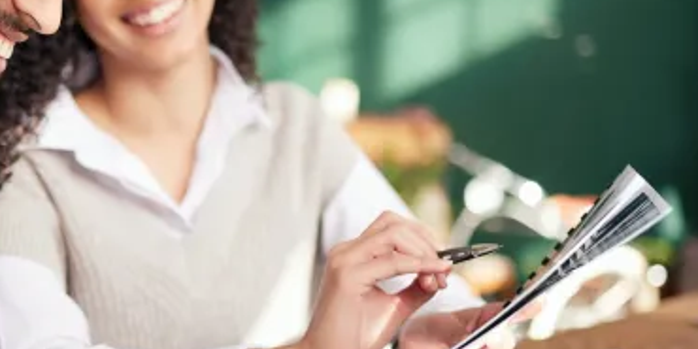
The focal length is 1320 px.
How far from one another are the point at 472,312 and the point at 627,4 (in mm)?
3580

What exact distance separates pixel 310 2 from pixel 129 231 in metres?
4.00

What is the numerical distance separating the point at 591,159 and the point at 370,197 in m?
3.13

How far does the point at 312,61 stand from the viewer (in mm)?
5731

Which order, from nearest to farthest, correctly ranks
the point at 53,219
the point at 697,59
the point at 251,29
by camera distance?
1. the point at 53,219
2. the point at 251,29
3. the point at 697,59

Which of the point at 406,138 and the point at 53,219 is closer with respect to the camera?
the point at 53,219

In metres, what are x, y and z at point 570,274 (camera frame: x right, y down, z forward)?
(0.19, 0.08, 1.13)

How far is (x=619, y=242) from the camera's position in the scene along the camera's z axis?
1.17 m

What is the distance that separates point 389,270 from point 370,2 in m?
4.31

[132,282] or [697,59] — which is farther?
[697,59]

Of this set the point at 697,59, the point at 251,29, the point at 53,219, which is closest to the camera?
the point at 53,219

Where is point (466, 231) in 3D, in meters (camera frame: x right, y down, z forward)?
(0.45, 0.22, 5.15)

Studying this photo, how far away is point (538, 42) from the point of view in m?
5.14

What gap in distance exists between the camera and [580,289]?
4158 millimetres

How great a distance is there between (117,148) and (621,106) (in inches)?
134

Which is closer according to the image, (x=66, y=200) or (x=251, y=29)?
(x=66, y=200)

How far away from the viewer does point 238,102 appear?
198cm

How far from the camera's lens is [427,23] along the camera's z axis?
214 inches

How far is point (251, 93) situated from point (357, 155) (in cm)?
19

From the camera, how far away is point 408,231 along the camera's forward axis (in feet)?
4.43

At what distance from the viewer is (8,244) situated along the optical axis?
163 cm

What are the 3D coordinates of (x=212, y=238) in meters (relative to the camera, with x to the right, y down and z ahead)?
(-0.20, 0.09, 1.88)

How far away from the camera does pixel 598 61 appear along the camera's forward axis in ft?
16.4
